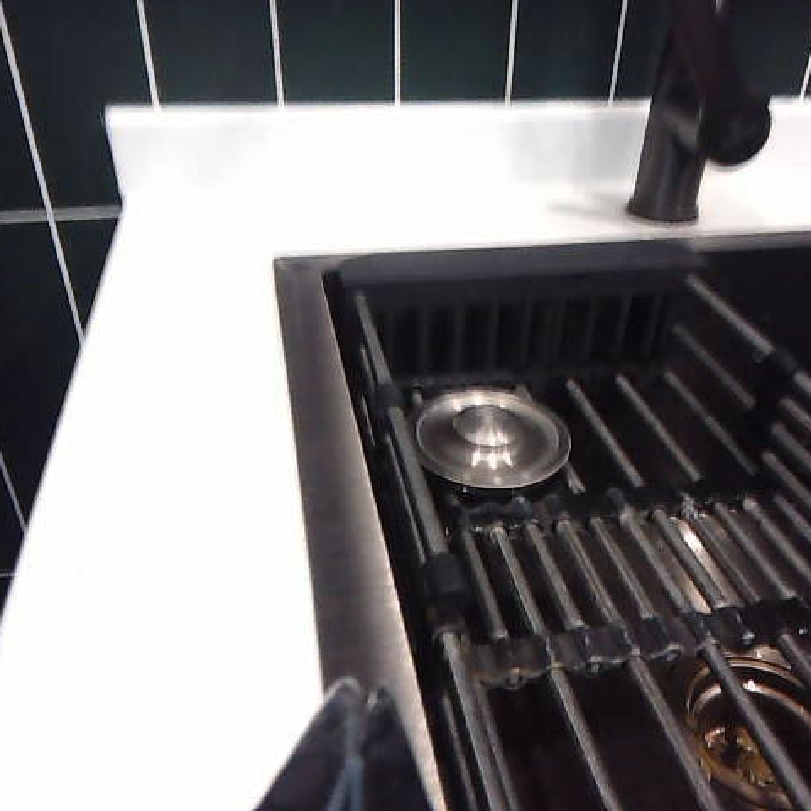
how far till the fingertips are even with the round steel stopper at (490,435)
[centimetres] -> 26.7
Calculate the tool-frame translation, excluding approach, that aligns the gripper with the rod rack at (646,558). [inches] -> 3.9 right, then 5.7 down
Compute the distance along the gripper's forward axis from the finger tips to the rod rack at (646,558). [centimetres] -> 20.2
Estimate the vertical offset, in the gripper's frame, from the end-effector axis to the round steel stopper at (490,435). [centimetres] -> 12.0 down
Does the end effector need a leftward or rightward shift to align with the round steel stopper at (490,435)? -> right
